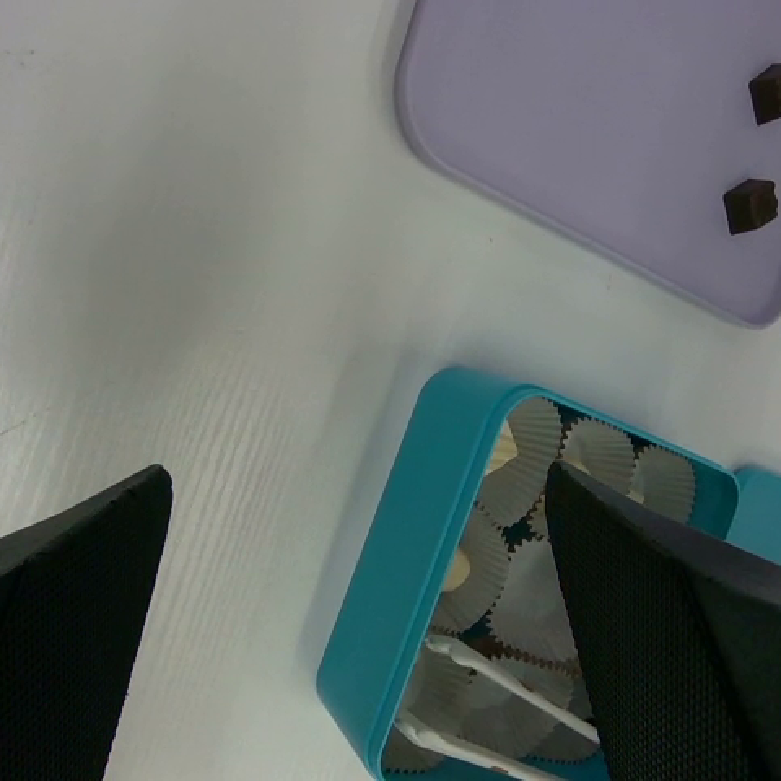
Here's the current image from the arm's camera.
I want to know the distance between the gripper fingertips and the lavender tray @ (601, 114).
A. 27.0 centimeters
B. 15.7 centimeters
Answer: A
